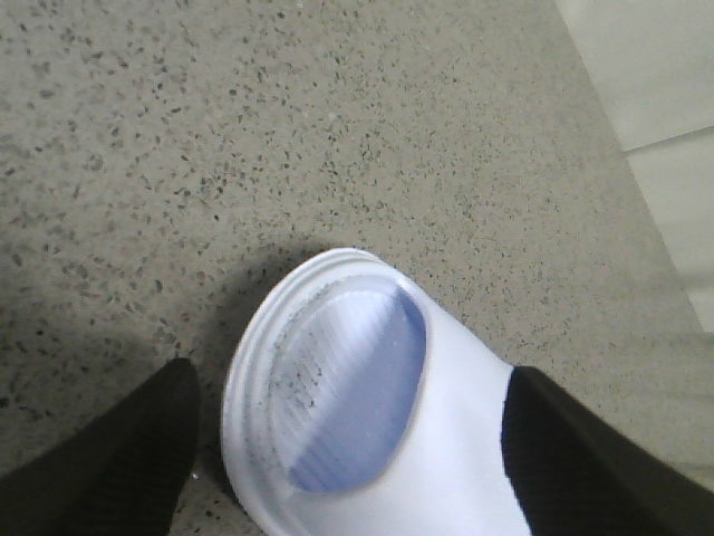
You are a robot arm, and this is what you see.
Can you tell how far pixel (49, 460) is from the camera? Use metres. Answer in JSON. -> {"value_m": 0.075}
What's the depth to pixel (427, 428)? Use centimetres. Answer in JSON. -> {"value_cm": 15.9}
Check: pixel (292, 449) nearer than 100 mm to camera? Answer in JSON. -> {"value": false}
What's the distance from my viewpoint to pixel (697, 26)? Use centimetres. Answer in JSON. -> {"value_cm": 40.0}
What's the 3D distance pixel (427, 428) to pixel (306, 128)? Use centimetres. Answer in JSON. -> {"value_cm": 11.3}
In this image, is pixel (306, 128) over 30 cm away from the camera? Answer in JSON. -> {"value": false}
